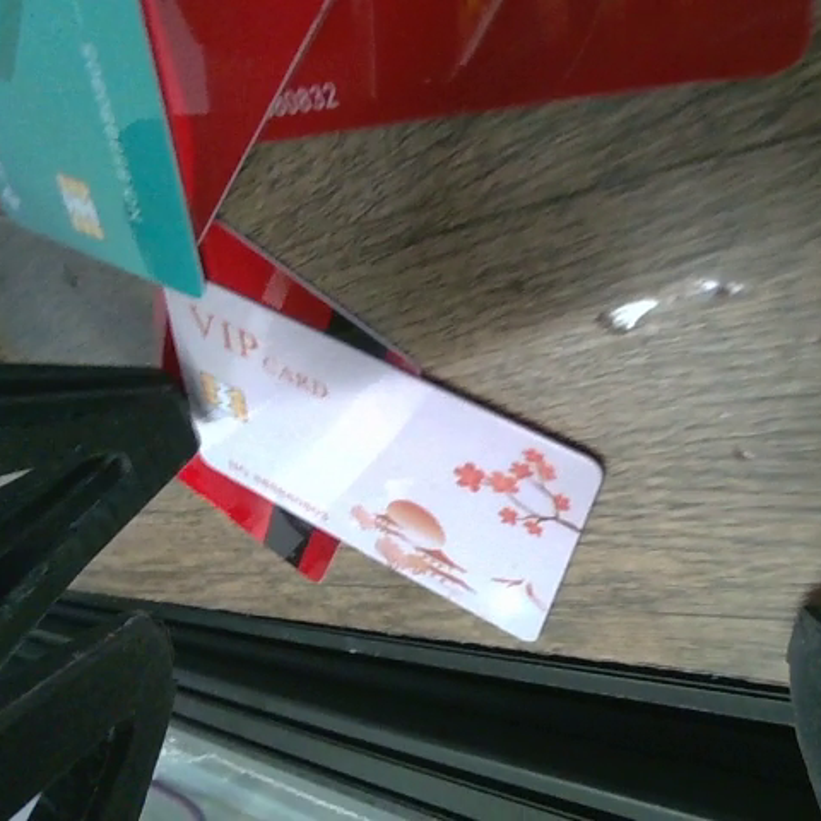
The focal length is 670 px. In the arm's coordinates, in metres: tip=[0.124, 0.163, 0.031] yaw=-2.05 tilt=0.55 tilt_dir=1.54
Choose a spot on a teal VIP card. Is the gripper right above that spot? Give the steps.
Teal VIP card: pixel (53, 77)
Going straight down, the gripper lands at: (549, 541)
Error right in the picture ≈ -0.087 m
Error up in the picture ≈ 0.063 m
Picture right, in the arm's axes = (cos(yaw), sin(yaw)) = (cos(-2.05), sin(-2.05)) = (-0.461, -0.887)
Picture up, in the arm's axes = (-sin(yaw), cos(yaw)) = (0.887, -0.461)
Move = error right * picture right + error up * picture up = -0.087 * (-0.461, -0.887) + 0.063 * (0.887, -0.461) = (0.096, 0.048) m
Target = tip + move = (0.124, 0.163) + (0.096, 0.048) = (0.220, 0.211) m
Length of the move = sqrt(0.096^2 + 0.048^2) = 0.107 m
Lined up (within 0.02 m)? 0.107 >= 0.02, so no
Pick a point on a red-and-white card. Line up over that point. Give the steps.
Red-and-white card: pixel (437, 486)
Going straight down, the gripper lands at: (549, 541)
Error right in the picture ≈ -0.022 m
Error up in the picture ≈ 0.003 m
Picture right, in the arm's axes = (cos(yaw), sin(yaw)) = (cos(-2.05), sin(-2.05)) = (-0.461, -0.887)
Picture up, in the arm's axes = (-sin(yaw), cos(yaw)) = (0.887, -0.461)
Move = error right * picture right + error up * picture up = -0.022 * (-0.461, -0.887) + 0.003 * (0.887, -0.461) = (0.013, 0.018) m
Target = tip + move = (0.124, 0.163) + (0.013, 0.018) = (0.137, 0.181) m
Length of the move = sqrt(0.013^2 + 0.018^2) = 0.022 m
Lined up to begin with (within 0.02 m)? 0.022 >= 0.02, so no
